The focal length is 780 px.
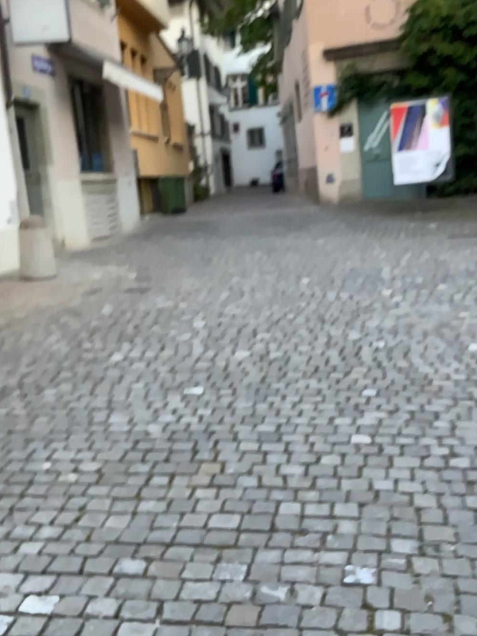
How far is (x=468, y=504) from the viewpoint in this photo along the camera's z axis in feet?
9.08

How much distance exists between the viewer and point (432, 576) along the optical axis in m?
2.33

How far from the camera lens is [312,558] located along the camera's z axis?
2.45m

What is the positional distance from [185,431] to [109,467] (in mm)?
458

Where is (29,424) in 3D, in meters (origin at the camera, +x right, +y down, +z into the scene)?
(-1.00, 0.51, 3.75)

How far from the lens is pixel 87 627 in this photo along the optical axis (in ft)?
7.13

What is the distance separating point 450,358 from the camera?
444cm

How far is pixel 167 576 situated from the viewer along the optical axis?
7.87 feet

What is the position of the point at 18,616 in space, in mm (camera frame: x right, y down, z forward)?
(-624, 847, 2240)

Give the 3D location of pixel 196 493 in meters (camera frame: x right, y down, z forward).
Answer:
(-0.16, 0.66, 2.94)

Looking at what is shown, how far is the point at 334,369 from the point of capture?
14.3 feet

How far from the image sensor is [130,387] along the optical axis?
421 cm

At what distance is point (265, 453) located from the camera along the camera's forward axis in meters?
3.27
